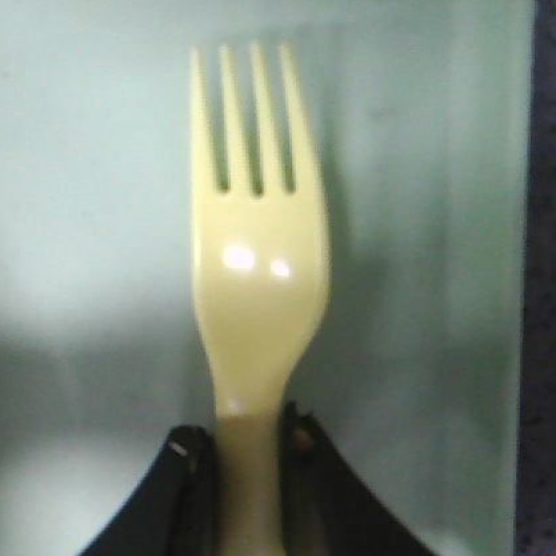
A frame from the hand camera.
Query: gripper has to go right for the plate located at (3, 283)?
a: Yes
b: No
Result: b
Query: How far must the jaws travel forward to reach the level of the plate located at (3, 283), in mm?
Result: 16 mm
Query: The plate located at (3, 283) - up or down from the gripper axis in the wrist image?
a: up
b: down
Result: a
